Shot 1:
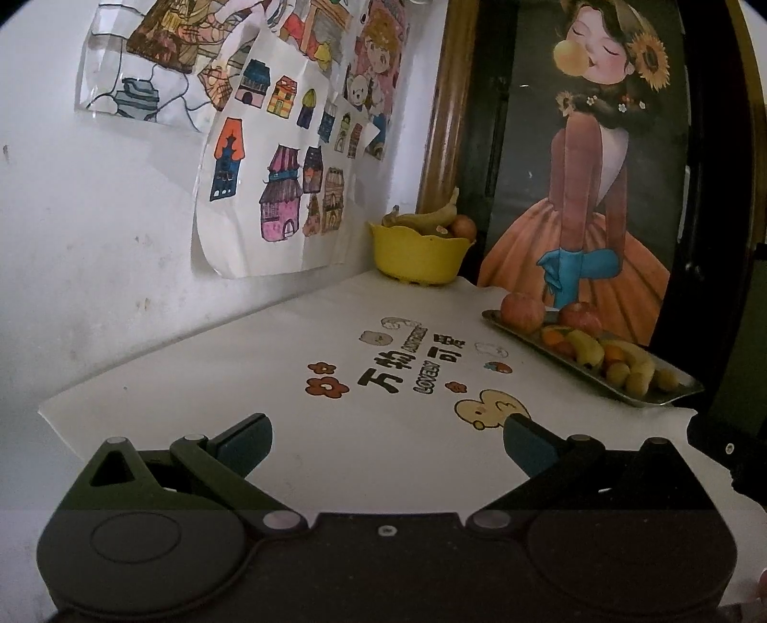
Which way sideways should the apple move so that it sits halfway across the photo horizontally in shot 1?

left

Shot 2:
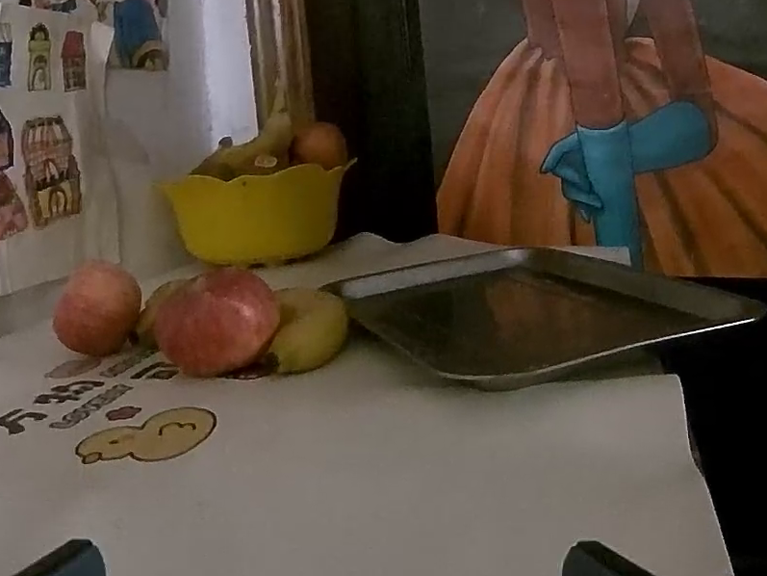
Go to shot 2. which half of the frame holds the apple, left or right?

left

